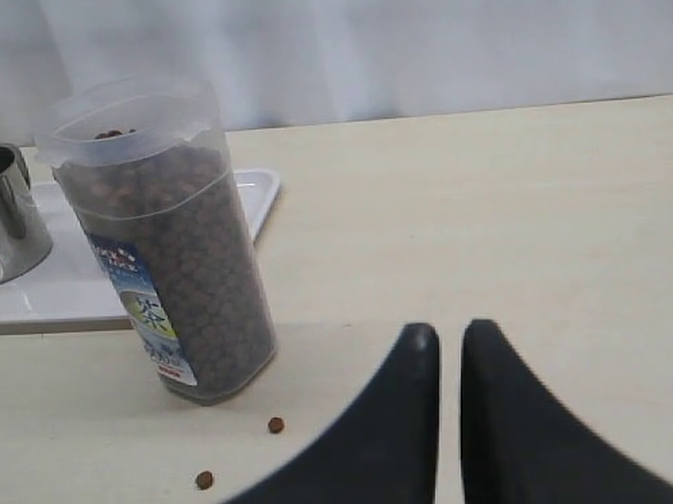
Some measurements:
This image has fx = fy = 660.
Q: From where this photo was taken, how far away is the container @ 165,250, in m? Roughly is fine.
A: Close to 0.32m.
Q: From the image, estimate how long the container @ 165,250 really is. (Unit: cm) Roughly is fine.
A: I'd say 18cm.
